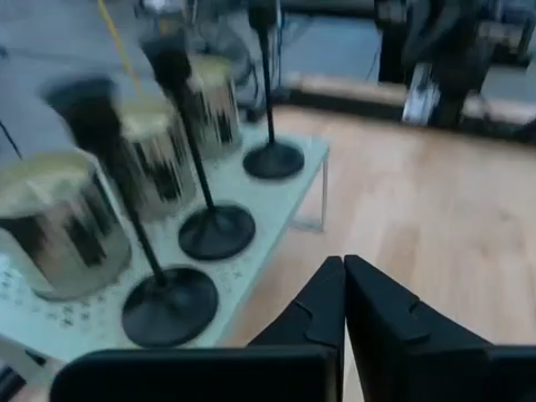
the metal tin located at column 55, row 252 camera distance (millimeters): 243
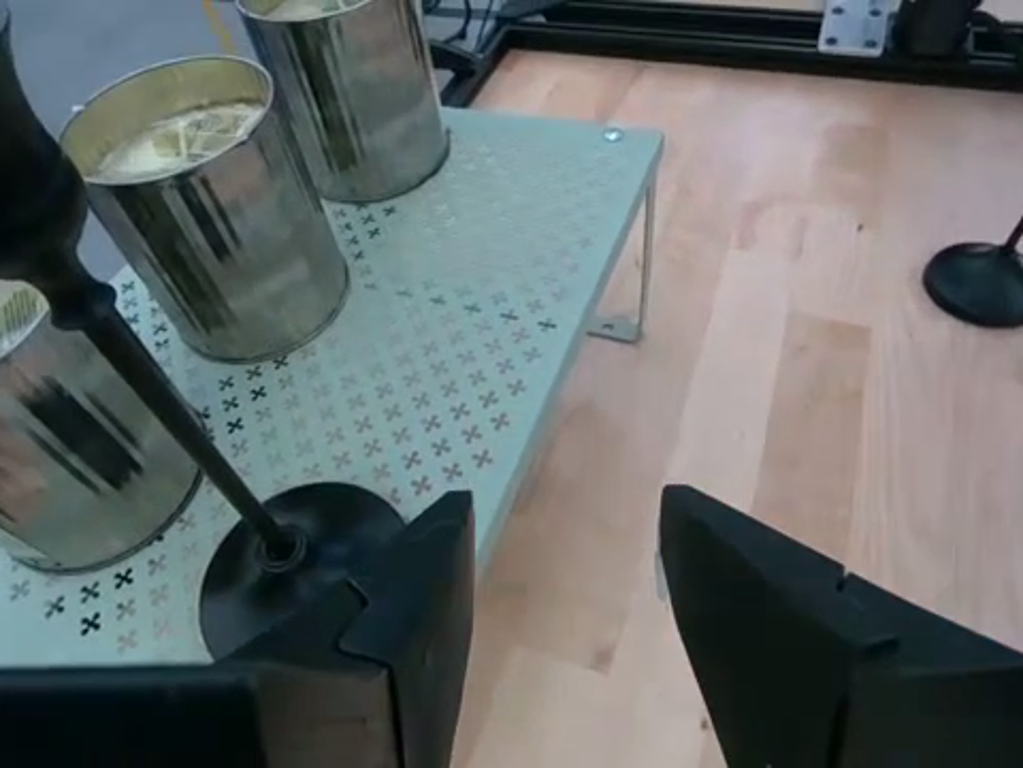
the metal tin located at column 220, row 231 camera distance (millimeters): 230
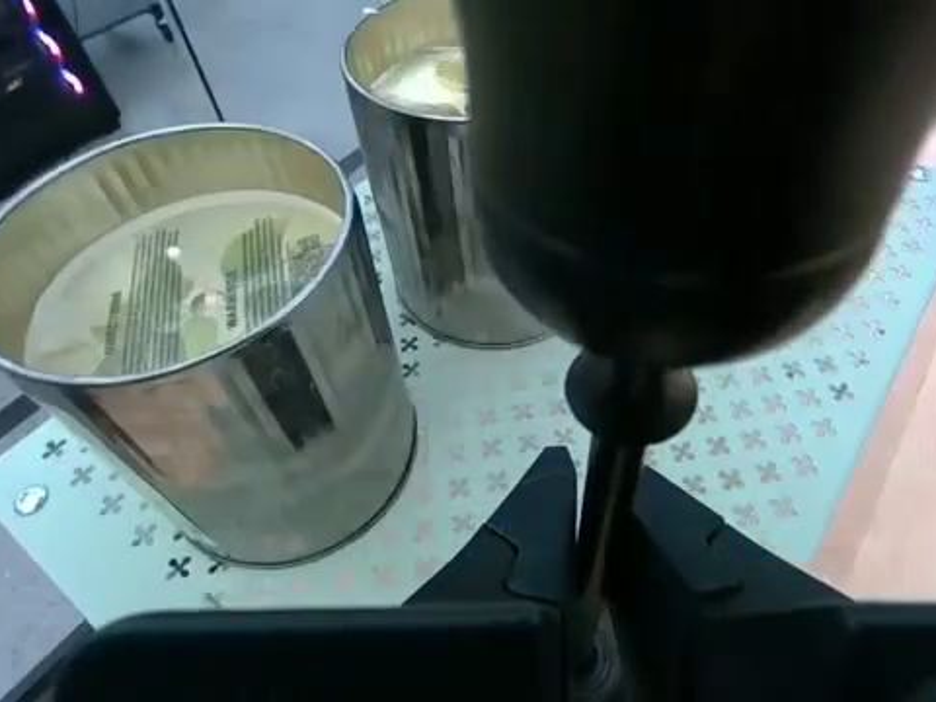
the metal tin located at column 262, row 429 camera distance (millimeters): 125
